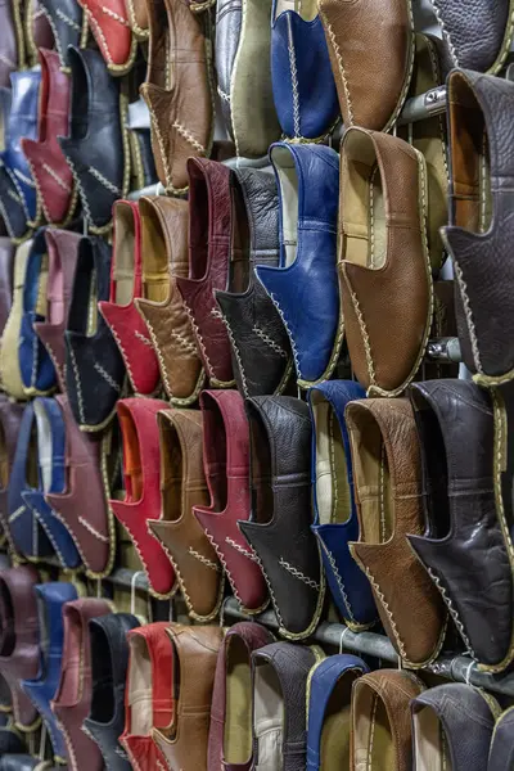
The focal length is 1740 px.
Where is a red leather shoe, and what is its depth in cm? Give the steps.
Position in the image: (229, 494)
Edges: (216, 391), (247, 612)
Span in pixels = sqrt((247 - 216)^2 + (612 - 391)^2) = 223 px
Physical span ≈ 26.2 cm
Distance = focal length * physical span / span in pixels = 1740 * 26.2 / 223 = 204.4 cm
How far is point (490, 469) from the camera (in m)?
1.731
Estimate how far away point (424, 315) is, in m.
1.831
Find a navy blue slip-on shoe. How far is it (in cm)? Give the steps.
Position in the image: (338, 501)
Edges: (325, 383), (354, 630)
Span in pixels = sqrt((354 - 325)^2 + (630 - 383)^2) = 249 px
Physical span ≈ 27.3 cm
Distance = focal length * physical span / span in pixels = 1740 * 27.3 / 249 = 190.8 cm
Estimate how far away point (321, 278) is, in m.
1.921
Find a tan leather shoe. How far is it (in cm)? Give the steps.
Position in the image: (383, 260)
Edges: (378, 134), (388, 393)
Span in pixels = sqrt((388 - 378)^2 + (393 - 134)^2) = 259 px
Physical span ≈ 27.3 cm
Distance = focal length * physical span / span in pixels = 1740 * 27.3 / 259 = 183.4 cm
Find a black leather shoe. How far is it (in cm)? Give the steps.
Position in the image: (284, 512)
Edges: (274, 396), (297, 638)
Span in pixels = sqrt((297 - 274)^2 + (638 - 396)^2) = 243 px
Physical span ≈ 27.2 cm
Distance = focal length * physical span / span in pixels = 1740 * 27.2 / 243 = 194.8 cm
